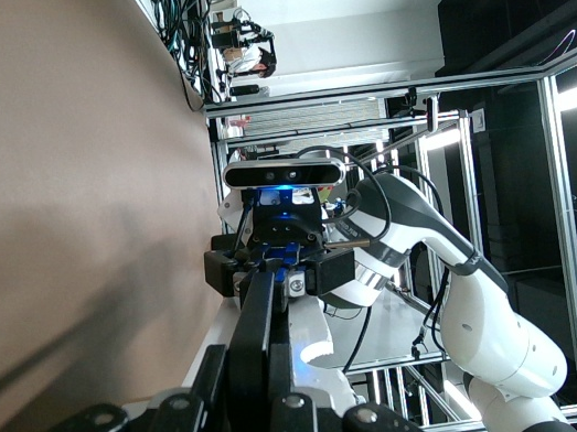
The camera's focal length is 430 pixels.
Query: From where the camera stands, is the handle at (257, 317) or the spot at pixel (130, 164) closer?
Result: the handle at (257, 317)
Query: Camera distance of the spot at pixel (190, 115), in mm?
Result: 1082 mm
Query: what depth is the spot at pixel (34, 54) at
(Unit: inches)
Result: 12.9 in
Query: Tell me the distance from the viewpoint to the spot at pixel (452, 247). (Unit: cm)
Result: 60.3 cm
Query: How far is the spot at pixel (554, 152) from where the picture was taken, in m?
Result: 1.423 m
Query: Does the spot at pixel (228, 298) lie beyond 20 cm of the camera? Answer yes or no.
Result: yes
